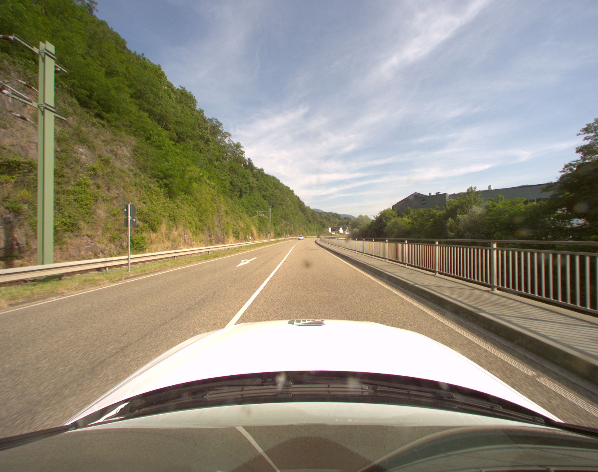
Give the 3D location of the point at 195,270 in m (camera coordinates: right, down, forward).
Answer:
(-4.74, 1.58, 9.86)

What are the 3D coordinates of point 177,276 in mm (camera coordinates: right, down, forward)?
(-4764, 1561, 8497)

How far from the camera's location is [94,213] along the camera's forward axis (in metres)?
16.0

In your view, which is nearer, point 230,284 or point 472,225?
point 230,284

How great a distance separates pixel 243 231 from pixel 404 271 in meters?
52.5

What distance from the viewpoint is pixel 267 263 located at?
12.7m

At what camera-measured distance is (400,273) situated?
789 centimetres

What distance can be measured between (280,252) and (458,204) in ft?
118

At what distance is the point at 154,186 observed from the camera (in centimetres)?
2374

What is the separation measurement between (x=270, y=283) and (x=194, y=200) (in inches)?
1197

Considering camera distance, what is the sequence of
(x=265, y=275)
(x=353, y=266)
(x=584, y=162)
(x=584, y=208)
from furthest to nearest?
(x=584, y=162) → (x=584, y=208) → (x=353, y=266) → (x=265, y=275)

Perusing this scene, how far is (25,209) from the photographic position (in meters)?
11.7

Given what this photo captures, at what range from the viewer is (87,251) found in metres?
15.0

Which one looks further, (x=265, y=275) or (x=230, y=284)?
(x=265, y=275)

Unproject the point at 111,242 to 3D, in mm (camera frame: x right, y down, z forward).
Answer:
(-14774, 623, 17271)

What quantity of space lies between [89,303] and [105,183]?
18.0 m

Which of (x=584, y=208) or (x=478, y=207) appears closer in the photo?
(x=584, y=208)

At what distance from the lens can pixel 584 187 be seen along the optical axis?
974 inches

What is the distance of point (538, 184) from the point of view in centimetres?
5890

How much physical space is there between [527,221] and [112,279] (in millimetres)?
42141

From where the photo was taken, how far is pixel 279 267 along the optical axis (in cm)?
1089

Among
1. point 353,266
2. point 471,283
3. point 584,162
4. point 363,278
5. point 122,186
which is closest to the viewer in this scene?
point 471,283

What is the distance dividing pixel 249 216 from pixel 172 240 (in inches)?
1814
